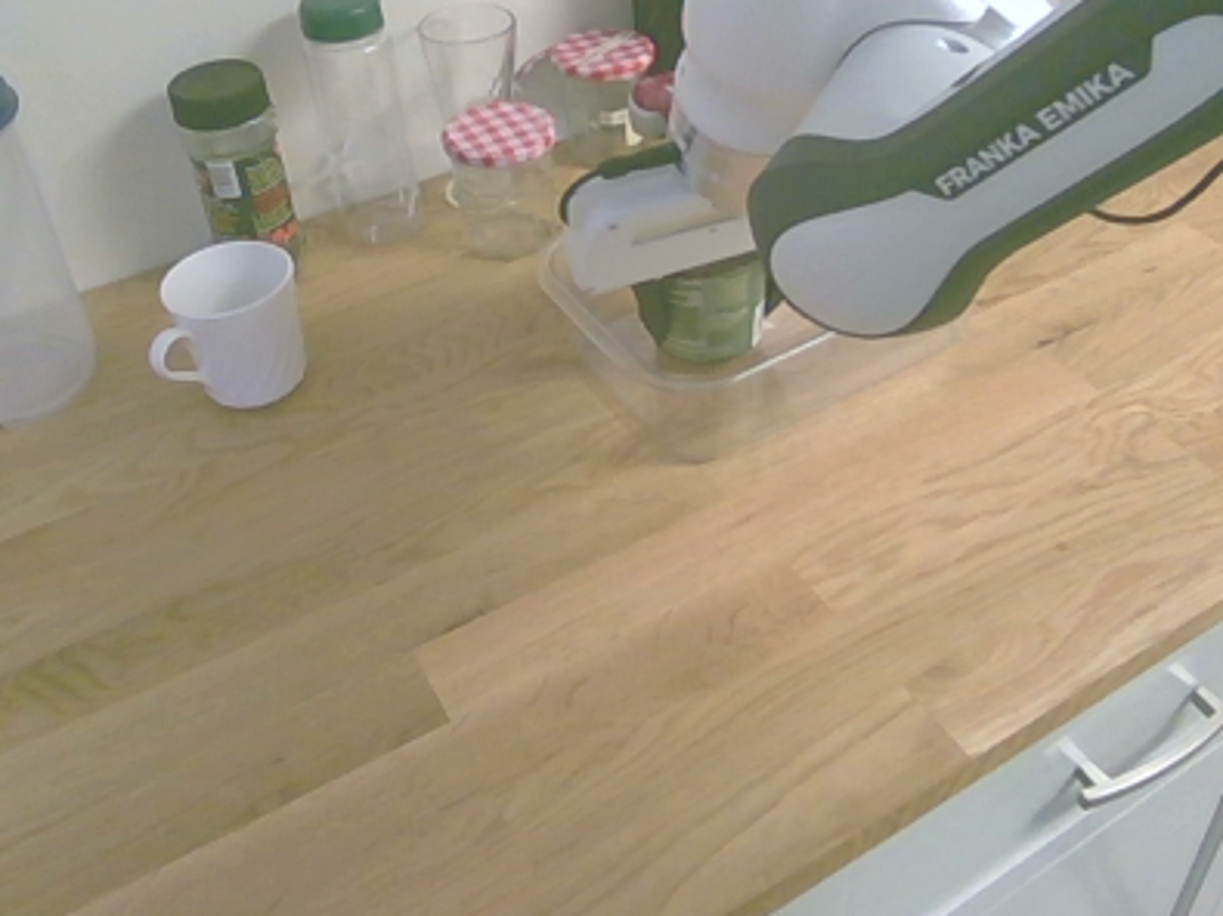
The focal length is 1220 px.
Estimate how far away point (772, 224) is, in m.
0.49
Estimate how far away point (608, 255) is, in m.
0.66
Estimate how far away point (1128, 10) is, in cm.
36.5
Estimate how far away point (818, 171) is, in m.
0.47
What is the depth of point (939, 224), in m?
0.45
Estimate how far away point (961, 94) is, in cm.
42.1
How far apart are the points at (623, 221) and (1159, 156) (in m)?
0.30
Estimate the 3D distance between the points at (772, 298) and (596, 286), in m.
0.15
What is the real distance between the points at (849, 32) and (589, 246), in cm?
18.7
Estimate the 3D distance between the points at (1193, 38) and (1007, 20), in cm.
15.3
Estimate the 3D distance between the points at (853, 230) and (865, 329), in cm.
5.2
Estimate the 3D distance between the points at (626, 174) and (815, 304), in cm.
16.4
